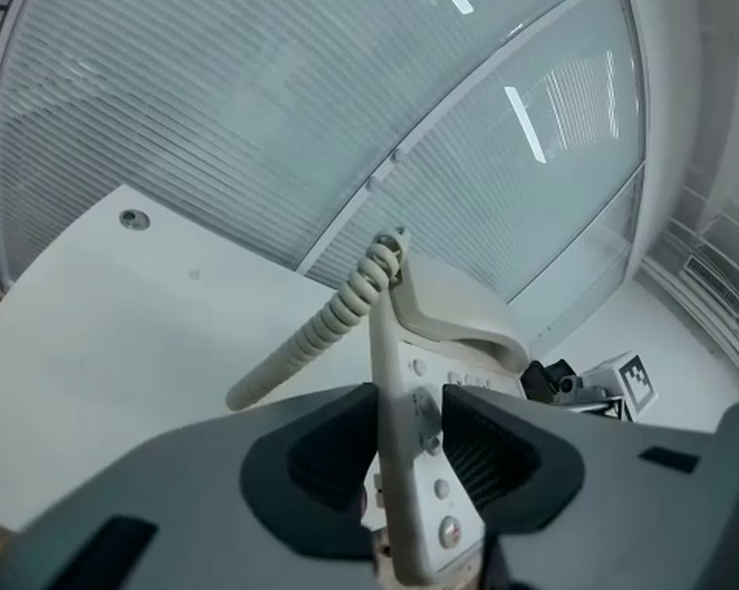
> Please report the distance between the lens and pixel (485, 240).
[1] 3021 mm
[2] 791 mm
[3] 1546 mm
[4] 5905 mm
[2] 791 mm
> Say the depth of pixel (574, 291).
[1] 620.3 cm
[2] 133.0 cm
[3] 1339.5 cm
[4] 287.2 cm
[2] 133.0 cm
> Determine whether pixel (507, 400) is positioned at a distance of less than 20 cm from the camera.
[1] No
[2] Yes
[2] Yes
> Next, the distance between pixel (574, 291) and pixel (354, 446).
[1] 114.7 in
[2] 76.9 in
[2] 76.9 in
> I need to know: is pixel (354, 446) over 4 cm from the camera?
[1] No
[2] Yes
[2] Yes
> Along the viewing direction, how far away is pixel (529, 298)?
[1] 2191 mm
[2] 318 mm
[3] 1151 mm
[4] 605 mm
[3] 1151 mm
